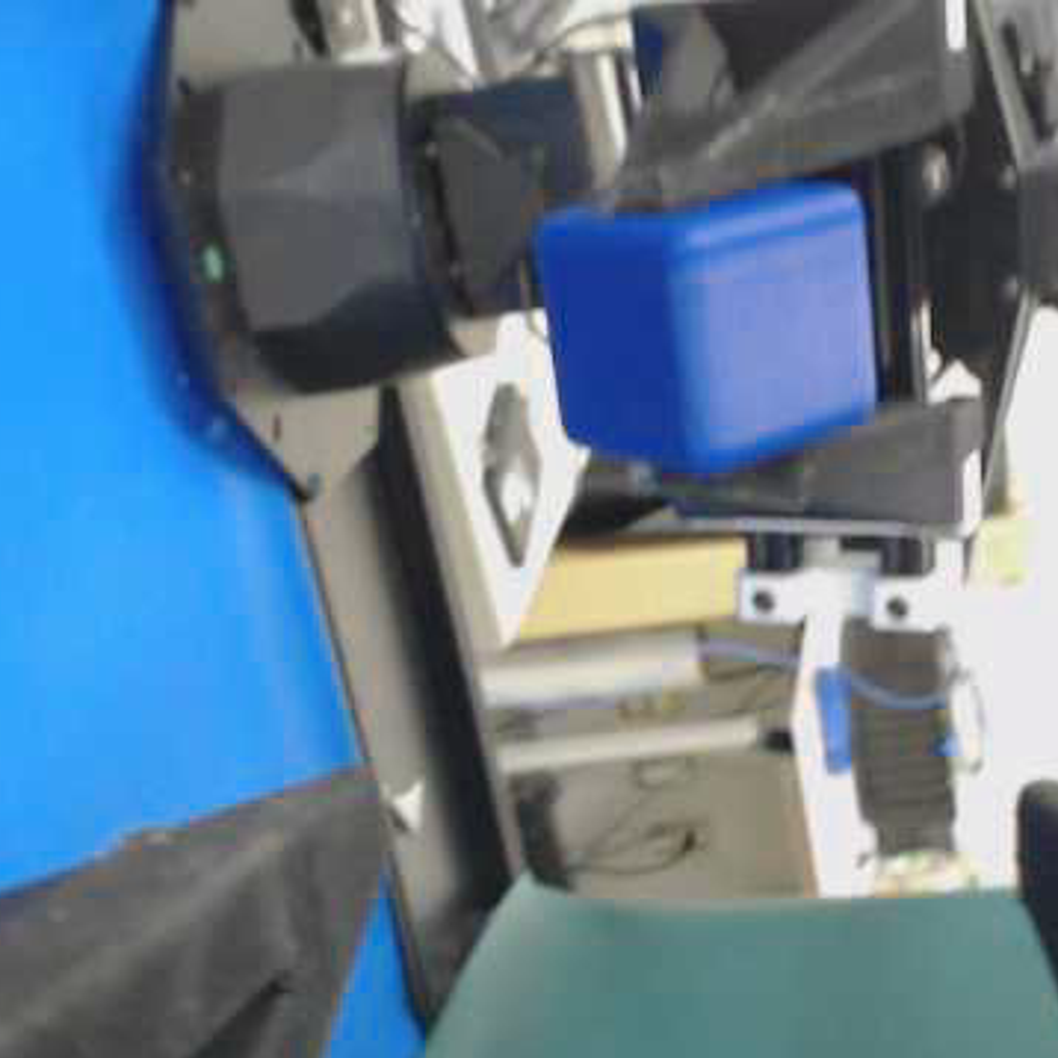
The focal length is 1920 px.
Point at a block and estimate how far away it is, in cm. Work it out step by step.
Pixel: (704, 323)
Edges: (550, 352), (870, 314)
Size in pixels = √((870 − 550)² + (352 − 314)²) = 322 px
Actual size ≈ 5.3 cm
Depth = focal length × actual size / size in pixels = 1920 × 5.3 / 322 = 31.6 cm
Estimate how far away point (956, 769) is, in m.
2.63
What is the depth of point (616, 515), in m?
2.61
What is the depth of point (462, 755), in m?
0.97
